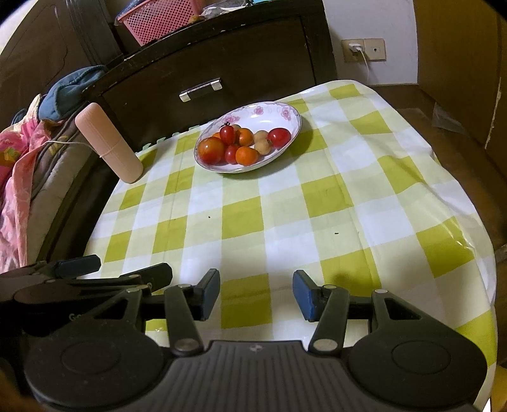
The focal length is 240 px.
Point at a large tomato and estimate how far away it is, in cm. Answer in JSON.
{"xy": [211, 150], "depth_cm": 34.1}
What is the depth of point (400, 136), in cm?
29.0
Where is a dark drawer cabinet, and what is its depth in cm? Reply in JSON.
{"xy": [202, 85], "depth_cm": 40.6}
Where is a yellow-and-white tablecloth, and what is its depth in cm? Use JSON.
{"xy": [285, 215], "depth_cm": 28.9}
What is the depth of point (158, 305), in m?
0.084
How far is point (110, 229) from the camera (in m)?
0.381
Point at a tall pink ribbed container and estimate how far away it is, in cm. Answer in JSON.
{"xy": [107, 147], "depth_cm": 36.5}
